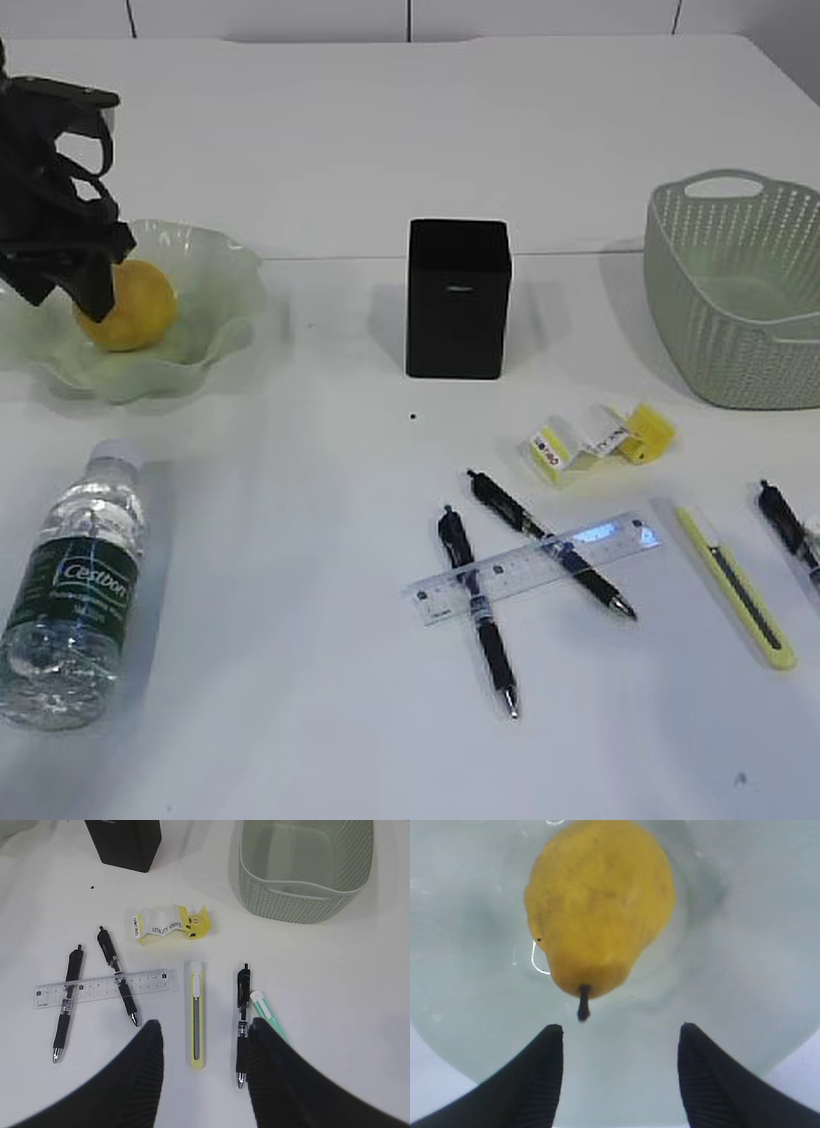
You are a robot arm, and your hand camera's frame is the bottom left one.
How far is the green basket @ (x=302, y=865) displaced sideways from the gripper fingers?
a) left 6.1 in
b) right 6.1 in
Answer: b) right 6.1 in
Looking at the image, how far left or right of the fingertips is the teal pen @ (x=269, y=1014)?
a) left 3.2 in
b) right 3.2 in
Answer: b) right 3.2 in
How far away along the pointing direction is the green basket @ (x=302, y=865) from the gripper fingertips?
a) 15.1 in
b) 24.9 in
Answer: a) 15.1 in
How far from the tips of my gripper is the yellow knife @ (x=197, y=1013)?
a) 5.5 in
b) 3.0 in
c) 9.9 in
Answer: c) 9.9 in
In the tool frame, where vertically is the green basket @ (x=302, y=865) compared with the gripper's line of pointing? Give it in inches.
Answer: Up 0.3 in
